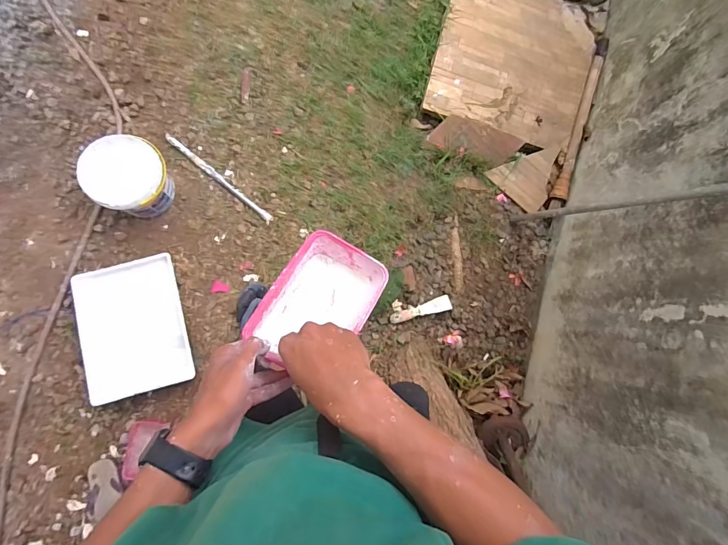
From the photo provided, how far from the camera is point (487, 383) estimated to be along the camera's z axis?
1273 millimetres

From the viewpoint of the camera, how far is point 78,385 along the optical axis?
1.220 meters

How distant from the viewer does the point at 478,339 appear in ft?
4.380

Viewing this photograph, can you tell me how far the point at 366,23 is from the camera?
4.493ft

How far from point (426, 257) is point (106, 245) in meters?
1.004

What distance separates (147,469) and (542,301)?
4.123ft

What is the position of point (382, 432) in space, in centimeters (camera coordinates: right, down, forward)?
(1.7, 14.2, 36.5)

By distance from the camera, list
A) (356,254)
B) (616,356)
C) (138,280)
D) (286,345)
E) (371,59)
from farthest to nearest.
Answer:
(371,59) → (138,280) → (616,356) → (356,254) → (286,345)

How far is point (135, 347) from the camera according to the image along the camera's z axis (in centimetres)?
119.8

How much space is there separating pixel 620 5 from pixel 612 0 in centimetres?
8.0

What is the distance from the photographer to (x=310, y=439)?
42.3 centimetres

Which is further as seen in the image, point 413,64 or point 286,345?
point 413,64

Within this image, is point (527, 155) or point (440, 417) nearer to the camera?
point (440, 417)

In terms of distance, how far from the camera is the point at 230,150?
1.333 m

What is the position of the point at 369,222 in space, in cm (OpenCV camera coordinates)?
(2.0, -16.8, 133.2)

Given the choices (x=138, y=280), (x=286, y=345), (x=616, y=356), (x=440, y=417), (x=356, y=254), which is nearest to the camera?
(x=286, y=345)

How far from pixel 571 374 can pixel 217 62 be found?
1447 millimetres

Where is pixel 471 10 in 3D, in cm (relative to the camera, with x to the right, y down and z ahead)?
(36.9, -89.8, 134.4)

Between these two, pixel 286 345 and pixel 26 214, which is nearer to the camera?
pixel 286 345

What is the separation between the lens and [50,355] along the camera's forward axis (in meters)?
1.220

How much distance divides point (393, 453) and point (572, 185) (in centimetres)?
129.0

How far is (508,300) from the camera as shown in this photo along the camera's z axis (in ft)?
4.504

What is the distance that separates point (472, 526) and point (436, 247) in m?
1.068
